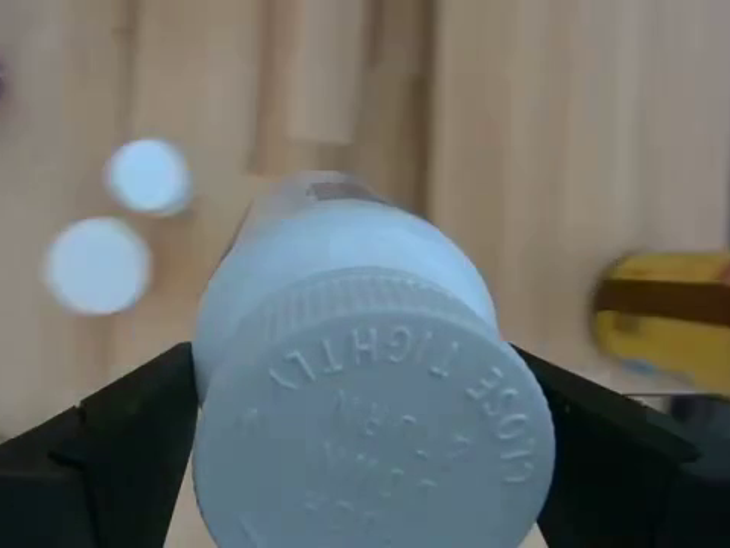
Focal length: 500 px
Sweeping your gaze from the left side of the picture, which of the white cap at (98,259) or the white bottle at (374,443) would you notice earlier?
the white cap
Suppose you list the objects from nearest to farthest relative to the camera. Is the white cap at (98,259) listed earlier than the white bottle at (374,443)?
no
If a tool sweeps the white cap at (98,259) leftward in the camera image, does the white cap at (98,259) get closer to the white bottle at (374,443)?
no
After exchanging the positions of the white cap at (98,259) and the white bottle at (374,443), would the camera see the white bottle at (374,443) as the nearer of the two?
no
